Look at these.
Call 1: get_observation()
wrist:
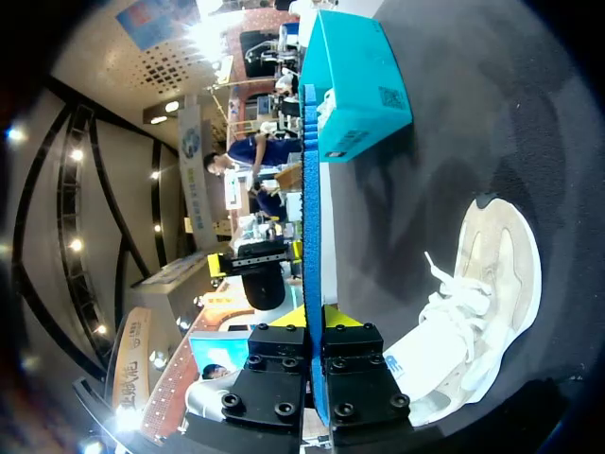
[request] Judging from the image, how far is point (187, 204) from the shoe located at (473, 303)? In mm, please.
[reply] ~7431mm
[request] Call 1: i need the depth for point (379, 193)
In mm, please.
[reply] Depth: 446mm.
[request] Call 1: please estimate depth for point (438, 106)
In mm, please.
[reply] Point (438, 106) sits about 209mm away.
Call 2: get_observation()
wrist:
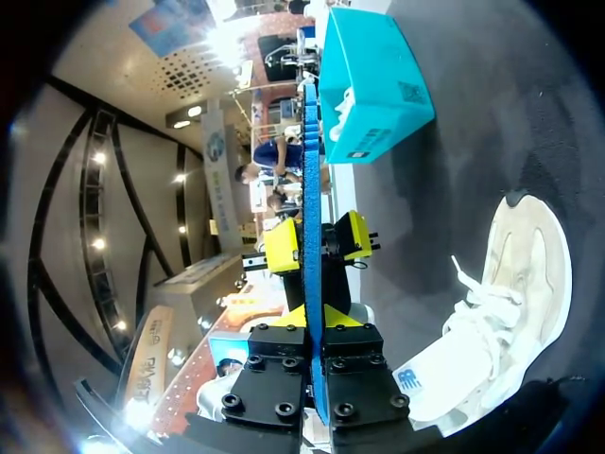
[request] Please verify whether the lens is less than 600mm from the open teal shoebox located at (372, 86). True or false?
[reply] true
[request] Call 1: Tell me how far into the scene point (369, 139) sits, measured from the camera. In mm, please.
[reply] The depth is 389mm.
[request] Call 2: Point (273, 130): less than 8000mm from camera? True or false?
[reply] true
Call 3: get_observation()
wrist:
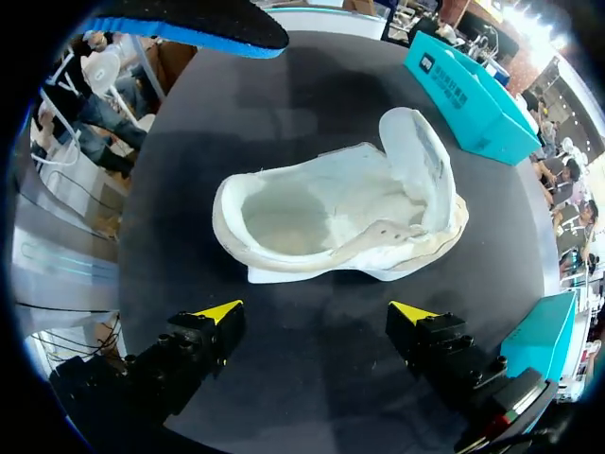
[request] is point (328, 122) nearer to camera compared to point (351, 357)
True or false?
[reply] false
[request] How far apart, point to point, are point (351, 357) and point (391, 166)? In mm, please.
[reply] roughly 205mm
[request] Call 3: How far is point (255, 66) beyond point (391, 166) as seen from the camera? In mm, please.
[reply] My estimate is 182mm.
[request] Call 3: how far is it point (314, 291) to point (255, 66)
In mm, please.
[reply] About 482mm.
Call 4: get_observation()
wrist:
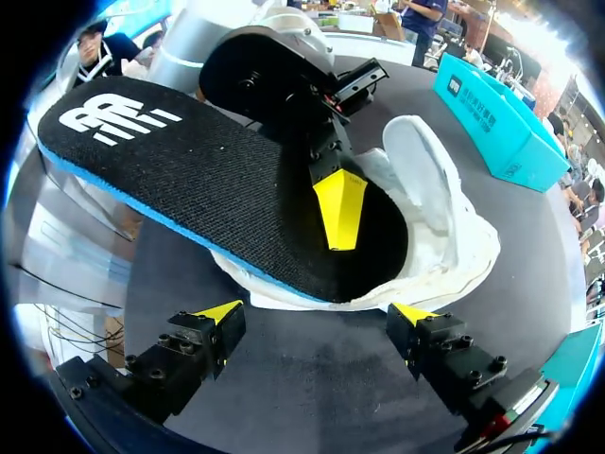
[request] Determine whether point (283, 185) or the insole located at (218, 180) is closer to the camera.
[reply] The insole located at (218, 180) is nearer the lens.
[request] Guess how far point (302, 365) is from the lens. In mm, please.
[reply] 168mm from the camera.
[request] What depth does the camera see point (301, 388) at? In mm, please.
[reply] It's roughly 157mm from the lens.
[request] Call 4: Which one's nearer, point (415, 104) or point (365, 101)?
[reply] Should be point (365, 101).
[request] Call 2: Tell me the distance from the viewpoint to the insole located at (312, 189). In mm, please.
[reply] Maybe 84mm.
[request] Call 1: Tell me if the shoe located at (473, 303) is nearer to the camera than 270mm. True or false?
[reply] true
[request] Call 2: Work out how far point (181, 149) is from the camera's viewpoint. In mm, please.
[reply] It's about 5490mm away.
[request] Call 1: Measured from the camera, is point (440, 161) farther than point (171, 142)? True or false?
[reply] false
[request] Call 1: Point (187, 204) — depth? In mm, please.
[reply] 5857mm or so.
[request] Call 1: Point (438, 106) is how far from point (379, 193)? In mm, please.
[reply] That's roughly 257mm.
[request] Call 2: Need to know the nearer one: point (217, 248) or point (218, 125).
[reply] Point (218, 125) is closer.
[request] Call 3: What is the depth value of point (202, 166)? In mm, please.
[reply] 241mm.
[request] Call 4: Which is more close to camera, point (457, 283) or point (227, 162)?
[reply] Point (227, 162) is in front.
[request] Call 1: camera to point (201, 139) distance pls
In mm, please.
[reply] I'd estimate 5263mm.
